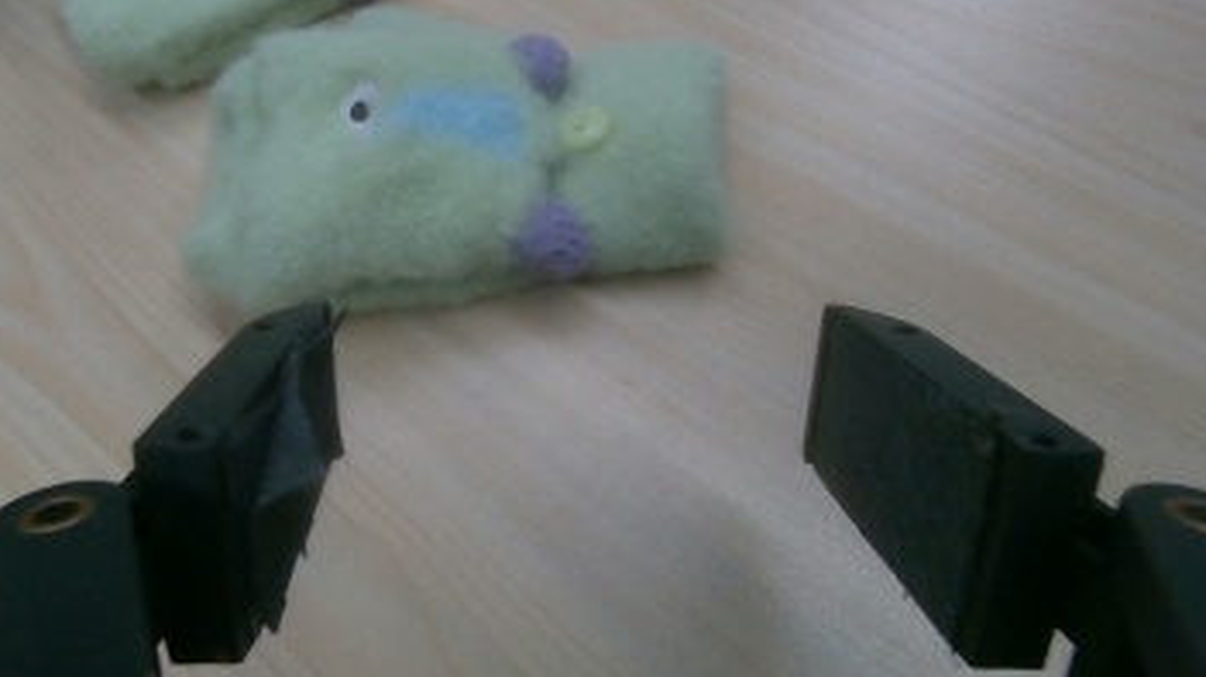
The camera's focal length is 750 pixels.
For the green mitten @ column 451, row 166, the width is 6 cm.
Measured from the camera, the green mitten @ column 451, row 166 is 15 cm away.
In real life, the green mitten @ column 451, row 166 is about 11 cm long.
